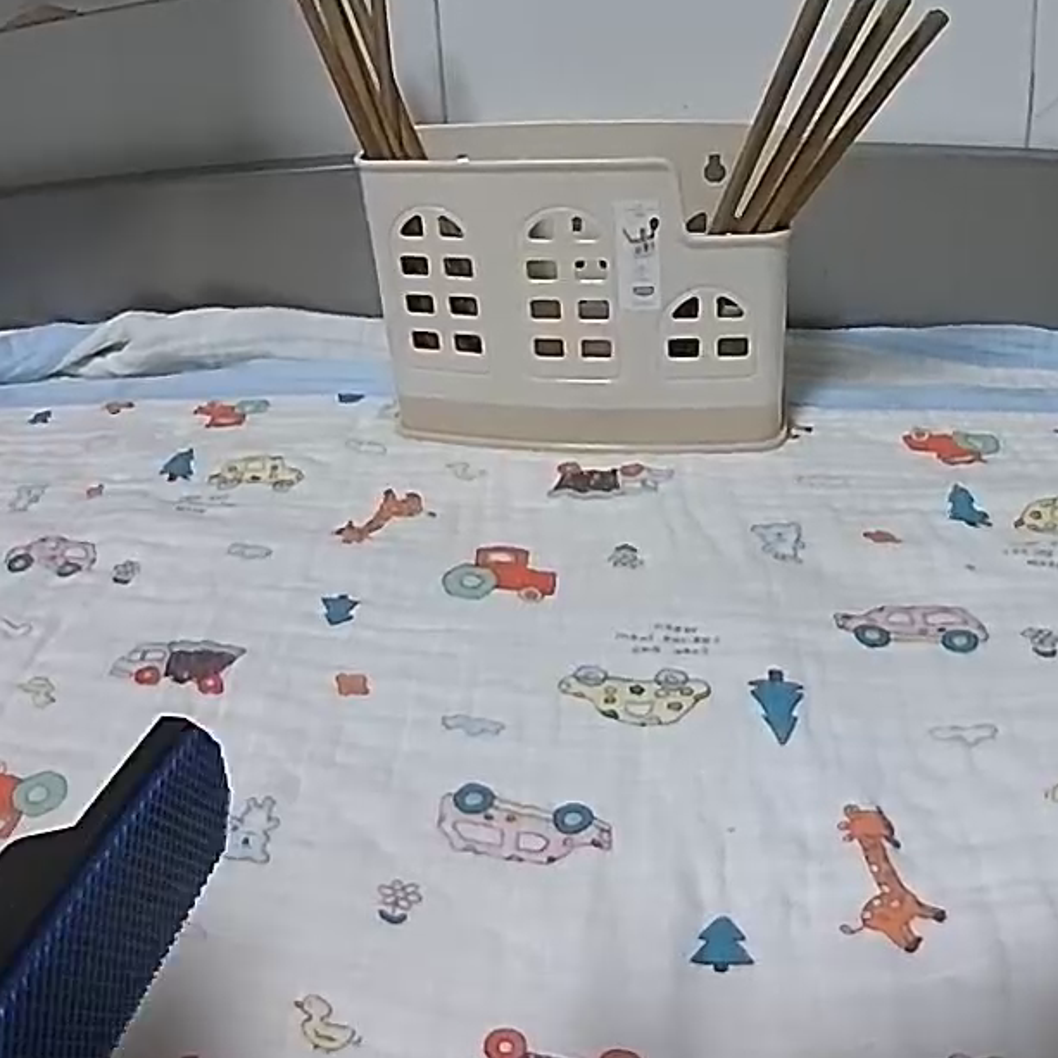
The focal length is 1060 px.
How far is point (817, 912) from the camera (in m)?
0.28
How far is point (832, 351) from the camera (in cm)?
57.6
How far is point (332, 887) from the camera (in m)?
0.28
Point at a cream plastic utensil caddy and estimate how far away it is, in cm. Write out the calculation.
Position in the image: (558, 287)
Edges: (380, 286), (784, 286)
Apparent size = 784 - 380 = 404 px
Real size: about 18.6 cm
Distance = focal length * real size / apparent size = 1060 * 18.6 / 404 = 48.8 cm
